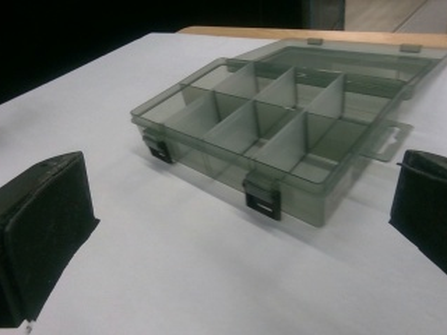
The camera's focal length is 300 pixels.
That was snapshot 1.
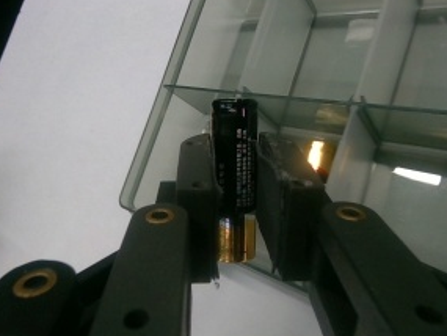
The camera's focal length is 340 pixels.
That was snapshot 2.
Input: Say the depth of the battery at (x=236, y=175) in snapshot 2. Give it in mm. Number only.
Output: 94
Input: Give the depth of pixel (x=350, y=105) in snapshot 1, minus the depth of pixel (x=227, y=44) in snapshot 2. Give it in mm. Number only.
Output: 57
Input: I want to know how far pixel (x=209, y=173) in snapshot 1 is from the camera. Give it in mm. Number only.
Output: 246
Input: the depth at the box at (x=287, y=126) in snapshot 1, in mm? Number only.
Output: 214
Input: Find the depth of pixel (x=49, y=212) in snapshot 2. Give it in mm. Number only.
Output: 272
